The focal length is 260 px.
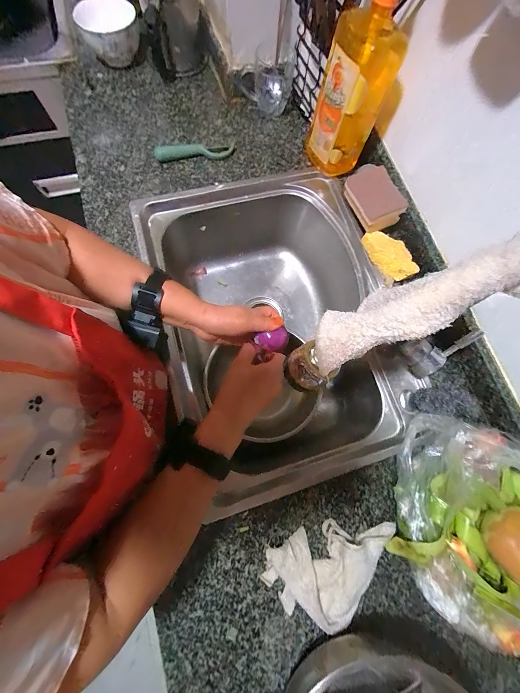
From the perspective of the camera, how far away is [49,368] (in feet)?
0.69

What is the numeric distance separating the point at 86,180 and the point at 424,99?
2.053ft

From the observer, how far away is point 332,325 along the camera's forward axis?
239 mm

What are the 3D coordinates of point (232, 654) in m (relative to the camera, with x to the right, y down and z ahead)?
(-0.036, 0.398, 0.334)

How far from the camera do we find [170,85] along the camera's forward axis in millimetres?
563

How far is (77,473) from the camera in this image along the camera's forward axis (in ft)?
0.63

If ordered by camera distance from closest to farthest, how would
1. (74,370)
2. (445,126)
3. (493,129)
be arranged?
(74,370)
(493,129)
(445,126)

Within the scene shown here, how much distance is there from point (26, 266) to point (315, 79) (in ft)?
1.93

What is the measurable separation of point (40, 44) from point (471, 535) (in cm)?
119.8

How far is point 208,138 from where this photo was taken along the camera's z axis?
1.768 feet

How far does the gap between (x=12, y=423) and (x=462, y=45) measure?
652 mm

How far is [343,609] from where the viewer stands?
341mm

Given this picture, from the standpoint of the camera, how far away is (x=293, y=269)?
0.68m

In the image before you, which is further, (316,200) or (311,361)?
(316,200)

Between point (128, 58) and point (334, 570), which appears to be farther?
point (128, 58)

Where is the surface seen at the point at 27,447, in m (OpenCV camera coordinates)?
(-0.154, 0.067, 0.172)

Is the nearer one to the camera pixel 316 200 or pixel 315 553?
pixel 315 553

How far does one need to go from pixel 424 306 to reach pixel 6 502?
29.3 centimetres

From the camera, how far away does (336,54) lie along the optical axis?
392mm

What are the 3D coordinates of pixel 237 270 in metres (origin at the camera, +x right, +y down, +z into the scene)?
(-0.061, -0.202, 0.686)

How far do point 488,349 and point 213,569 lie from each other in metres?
0.53

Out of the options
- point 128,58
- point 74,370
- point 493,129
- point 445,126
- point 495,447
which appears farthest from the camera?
point 128,58

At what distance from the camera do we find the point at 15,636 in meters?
0.15
